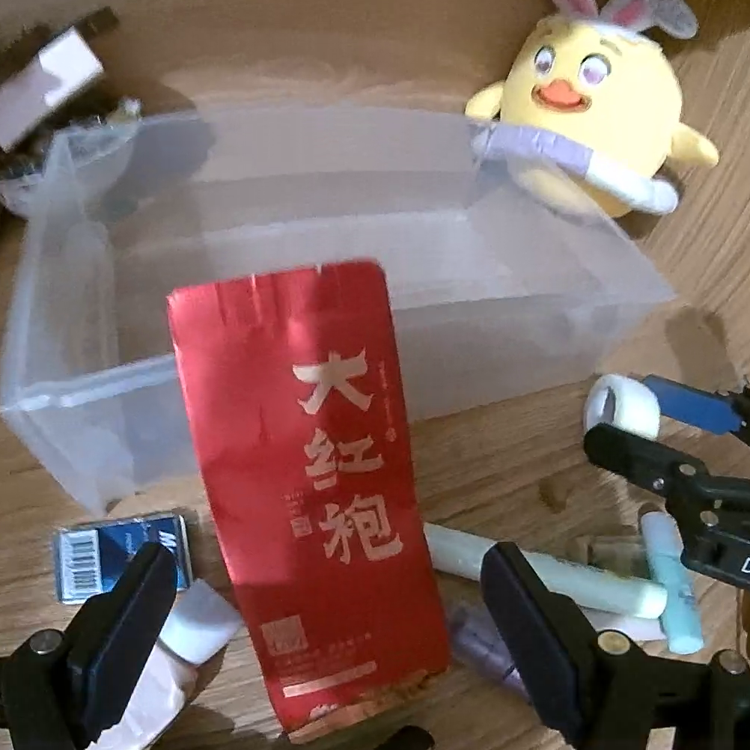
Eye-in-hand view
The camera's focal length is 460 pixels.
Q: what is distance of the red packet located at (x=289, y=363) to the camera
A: Depth: 4.3 inches.
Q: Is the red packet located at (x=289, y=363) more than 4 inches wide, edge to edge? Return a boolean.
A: False
